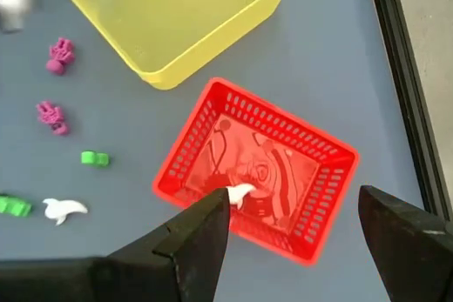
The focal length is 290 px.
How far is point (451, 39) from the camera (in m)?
1.179
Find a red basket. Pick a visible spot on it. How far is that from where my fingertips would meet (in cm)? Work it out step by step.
Where the fingertips would meet: pixel (293, 205), depth ≈ 10.9 cm
Red basket: pixel (245, 144), depth ≈ 29.7 cm
Ahead = object depth - fingertip depth = 29.7 - 10.9 = 18.8 cm
Right of the fingertips ≈ -3.2 cm
Down from the fingertips ≈ -3.2 cm
Total distance = √(ahead² + right² + down²) = √(18.8² + (-3.2)² + (-3.2)²) = 19.3 cm
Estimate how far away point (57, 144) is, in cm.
27.0
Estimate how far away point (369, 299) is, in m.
0.305
